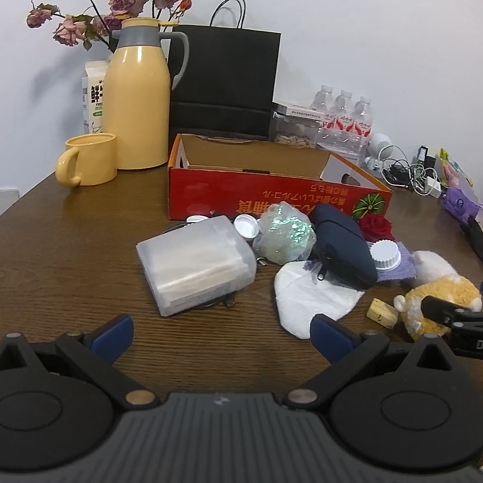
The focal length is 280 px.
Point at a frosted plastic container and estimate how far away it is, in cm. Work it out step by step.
Location: (195, 263)
Opposite edges: (147, 281), (248, 245)
Apparent span = sqrt((248 - 147)^2 + (281 - 245)^2) = 107 px
Physical span ≈ 8.6 cm
Distance from the camera = focal length * physical span / apparent span = 280 * 8.6 / 107 = 22.5 cm
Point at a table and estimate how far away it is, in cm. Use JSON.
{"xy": [57, 260], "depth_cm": 26.3}
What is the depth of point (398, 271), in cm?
26.5
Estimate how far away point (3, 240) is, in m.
0.280
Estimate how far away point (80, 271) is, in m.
0.253
